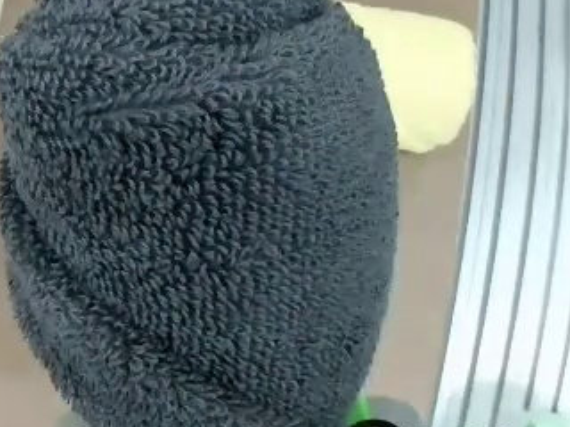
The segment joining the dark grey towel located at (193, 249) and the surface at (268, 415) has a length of 3.1 centimetres.
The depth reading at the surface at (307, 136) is 8.1 centimetres.
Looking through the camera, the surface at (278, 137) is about 7.8 centimetres away.
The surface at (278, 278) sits 8.6 centimetres from the camera.
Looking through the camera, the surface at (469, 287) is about 54.4 centimetres away.
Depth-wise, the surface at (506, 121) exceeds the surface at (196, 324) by 47.8 centimetres.
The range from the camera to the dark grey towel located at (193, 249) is 8.1 centimetres.
